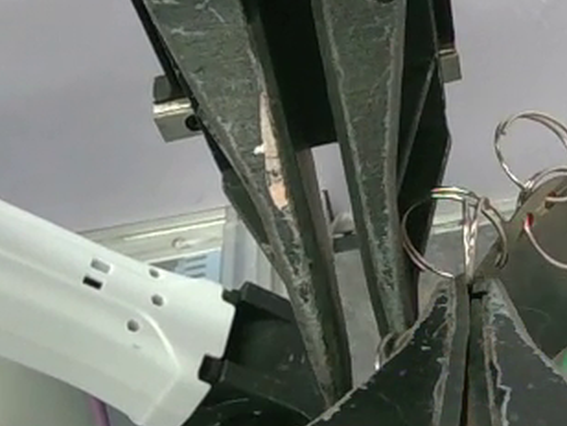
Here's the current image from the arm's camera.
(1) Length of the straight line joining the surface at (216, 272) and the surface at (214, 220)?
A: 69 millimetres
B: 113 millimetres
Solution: A
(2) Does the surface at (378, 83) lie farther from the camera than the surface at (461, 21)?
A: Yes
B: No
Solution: B
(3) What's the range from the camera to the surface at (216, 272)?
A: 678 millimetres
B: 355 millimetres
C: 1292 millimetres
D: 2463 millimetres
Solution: A
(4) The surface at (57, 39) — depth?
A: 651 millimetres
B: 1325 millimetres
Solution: A
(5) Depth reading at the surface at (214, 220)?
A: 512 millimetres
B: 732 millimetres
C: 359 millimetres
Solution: B
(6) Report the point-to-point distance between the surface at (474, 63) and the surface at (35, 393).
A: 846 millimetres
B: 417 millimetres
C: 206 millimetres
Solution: B
